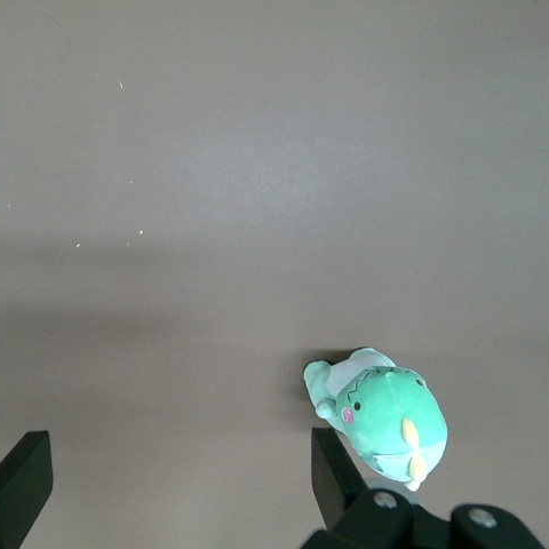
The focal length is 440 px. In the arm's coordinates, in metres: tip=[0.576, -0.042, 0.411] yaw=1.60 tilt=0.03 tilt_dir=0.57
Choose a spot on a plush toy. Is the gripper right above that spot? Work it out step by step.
Plush toy: pixel (380, 403)
Going straight down, the gripper lands at: (194, 278)
Offset right in the picture: about 0.179 m
Offset up in the picture: about -0.102 m
Picture right, in the arm's axes = (cos(yaw), sin(yaw)) = (cos(1.60), sin(1.60)) = (-0.029, 1.000)
Picture up, in the arm's axes = (-sin(yaw), cos(yaw)) = (-1.000, -0.029)
Move = offset right * picture right + offset up * picture up = 0.179 * (-0.029, 1.000) + (-0.102) * (-1.000, -0.029) = (0.097, 0.182) m
Goal = tip + move = (0.576, -0.042) + (0.097, 0.182) = (0.673, 0.140) m
Distance to move = sqrt(0.097^2 + 0.182^2) = 0.206 m
Lined up (within 0.02 m)? 0.206 >= 0.02, so no
